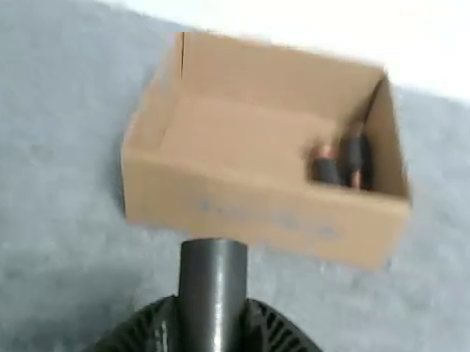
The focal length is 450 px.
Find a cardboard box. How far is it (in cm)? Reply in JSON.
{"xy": [230, 114], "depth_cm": 35.4}
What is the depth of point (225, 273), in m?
0.114
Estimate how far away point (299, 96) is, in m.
0.352
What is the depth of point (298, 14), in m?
0.413
